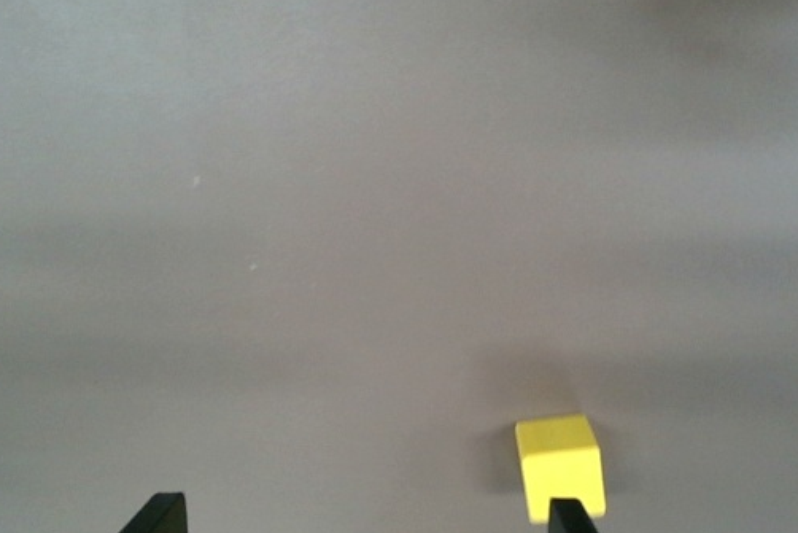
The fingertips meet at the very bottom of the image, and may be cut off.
How far do the arm's fingertips sit from the yellow block located at [557, 460]?
Answer:
25.2 centimeters.
